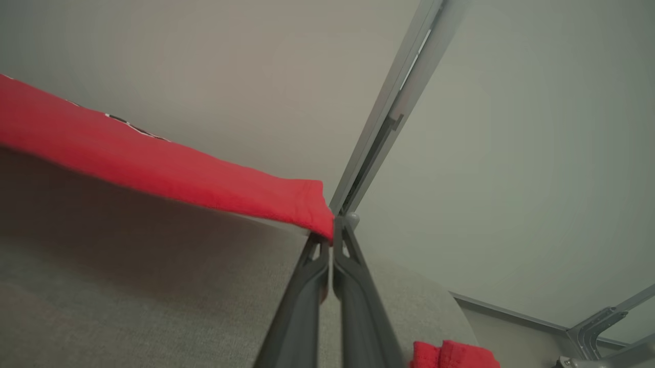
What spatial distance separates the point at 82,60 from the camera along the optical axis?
464 millimetres

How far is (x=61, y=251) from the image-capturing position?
19.8 cm

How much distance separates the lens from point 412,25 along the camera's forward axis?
408mm

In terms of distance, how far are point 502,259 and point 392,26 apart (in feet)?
2.18

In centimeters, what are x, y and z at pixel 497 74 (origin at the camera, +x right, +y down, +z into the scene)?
(30.5, -23.4, 44.3)

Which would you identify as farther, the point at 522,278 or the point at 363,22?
the point at 522,278

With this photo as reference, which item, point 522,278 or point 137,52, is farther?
point 522,278

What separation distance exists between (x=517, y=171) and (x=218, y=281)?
62.3cm

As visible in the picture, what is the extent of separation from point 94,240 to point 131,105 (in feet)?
1.40

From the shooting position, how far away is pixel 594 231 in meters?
0.62

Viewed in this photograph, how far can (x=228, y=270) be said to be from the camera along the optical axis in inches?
9.66

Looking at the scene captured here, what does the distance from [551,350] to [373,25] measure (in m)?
1.12

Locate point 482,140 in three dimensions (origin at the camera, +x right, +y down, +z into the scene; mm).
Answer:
(319, -133, 515)

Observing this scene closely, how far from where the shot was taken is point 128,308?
0.19 meters

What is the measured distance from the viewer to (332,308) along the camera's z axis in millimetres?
263

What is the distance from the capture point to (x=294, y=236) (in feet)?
1.05

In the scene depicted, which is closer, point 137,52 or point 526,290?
point 137,52

